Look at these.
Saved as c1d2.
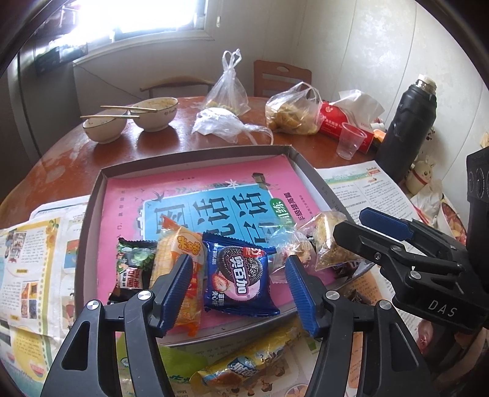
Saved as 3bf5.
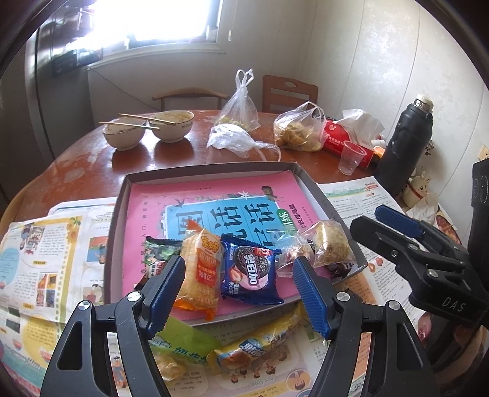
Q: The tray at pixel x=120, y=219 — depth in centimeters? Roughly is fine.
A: roughly 22 centimeters
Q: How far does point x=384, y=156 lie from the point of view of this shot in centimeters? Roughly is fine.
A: roughly 39 centimeters
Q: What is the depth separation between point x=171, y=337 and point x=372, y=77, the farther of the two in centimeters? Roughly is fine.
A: roughly 53 centimeters
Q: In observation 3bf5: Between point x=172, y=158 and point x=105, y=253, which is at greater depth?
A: point x=172, y=158
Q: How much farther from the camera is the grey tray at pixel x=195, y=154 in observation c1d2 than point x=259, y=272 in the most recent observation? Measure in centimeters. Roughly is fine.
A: 8 centimeters
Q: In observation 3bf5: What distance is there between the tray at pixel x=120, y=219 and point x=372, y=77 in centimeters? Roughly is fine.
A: roughly 122 centimeters
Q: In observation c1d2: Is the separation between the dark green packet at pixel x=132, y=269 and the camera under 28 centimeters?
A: yes
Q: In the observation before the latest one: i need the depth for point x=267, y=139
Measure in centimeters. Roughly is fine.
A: roughly 37 centimeters
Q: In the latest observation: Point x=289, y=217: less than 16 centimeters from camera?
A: no
